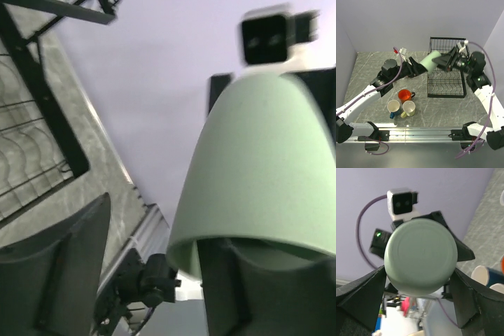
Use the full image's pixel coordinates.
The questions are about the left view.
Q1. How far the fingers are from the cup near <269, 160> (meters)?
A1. About 0.065 metres

